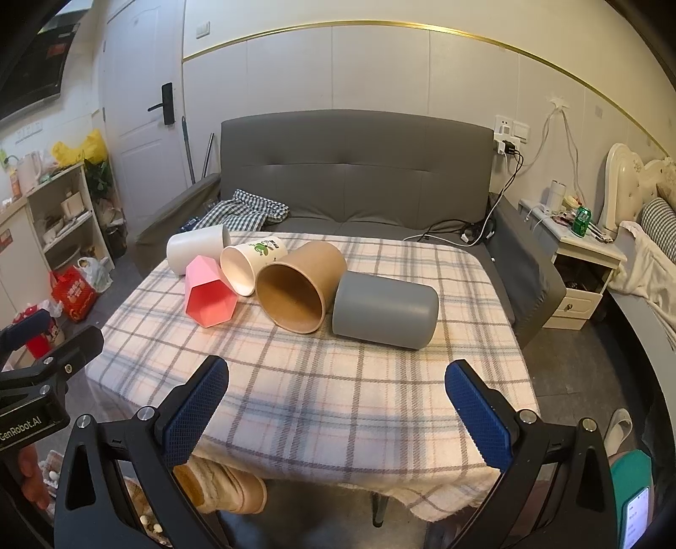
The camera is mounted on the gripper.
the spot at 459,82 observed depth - 0.705 m
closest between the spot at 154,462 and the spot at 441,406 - the spot at 154,462
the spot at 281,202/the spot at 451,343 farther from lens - the spot at 281,202
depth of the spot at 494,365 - 0.243 m
